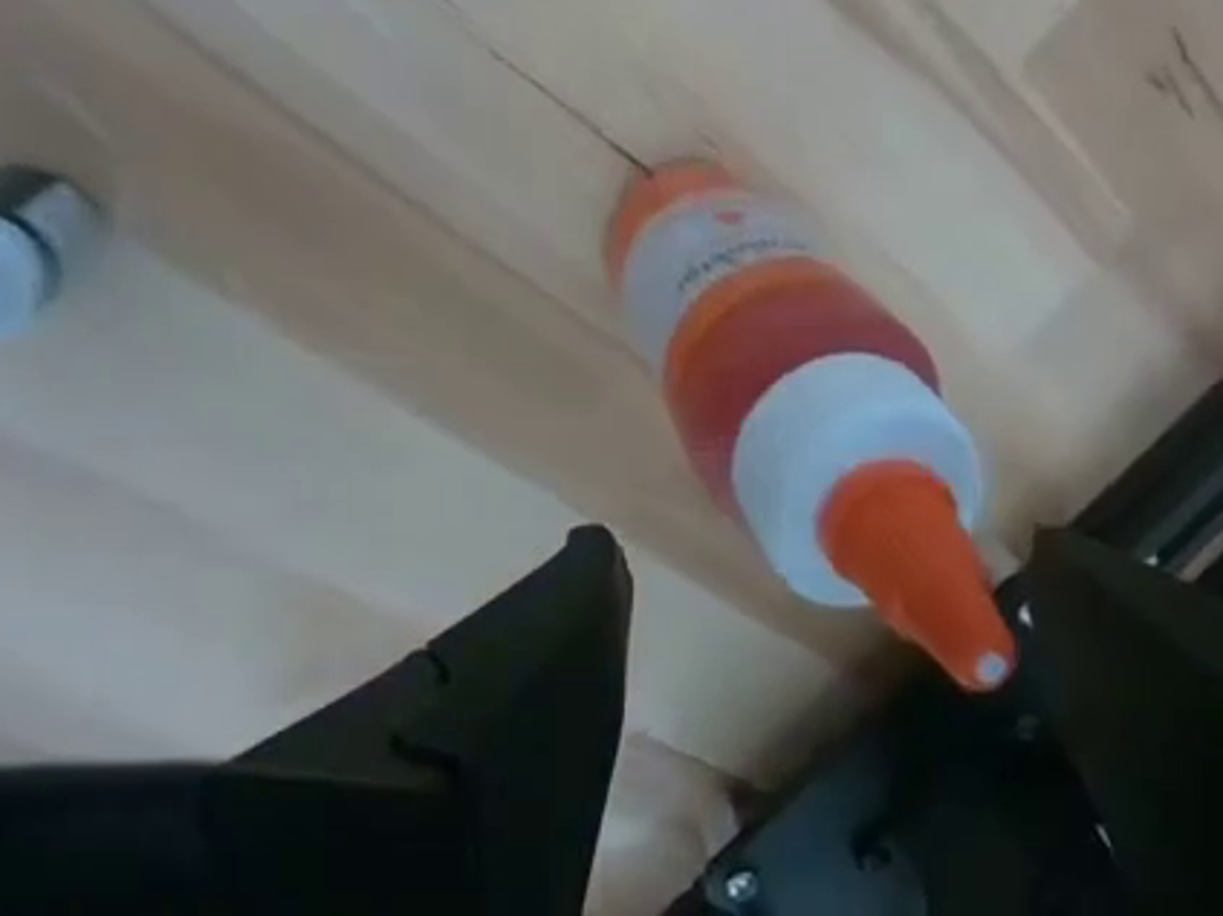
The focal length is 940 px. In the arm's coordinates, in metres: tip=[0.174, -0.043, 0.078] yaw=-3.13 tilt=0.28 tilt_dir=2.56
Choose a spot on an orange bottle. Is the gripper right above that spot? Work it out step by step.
Orange bottle: at (799, 411)
Spot straight below the gripper: (834, 560)
Offset right in the picture: about -0.002 m
Offset up in the picture: about 0.016 m
Picture right, in the arm's axes = (cos(yaw), sin(yaw)) = (cos(-3.13), sin(-3.13)) = (-1.000, -0.012)
Picture up, in the arm's axes = (-sin(yaw), cos(yaw)) = (0.012, -1.000)
Move = offset right * picture right + offset up * picture up = -0.002 * (-1.000, -0.012) + 0.016 * (0.012, -1.000) = (0.002, -0.016) m
Target = tip + move = (0.174, -0.043) + (0.002, -0.016) = (0.176, -0.059) m
Distance to move = sqrt(0.002^2 + (-0.016)^2) = 0.016 m
Lined up (within 0.02 m)? 0.016 < 0.02, so yes
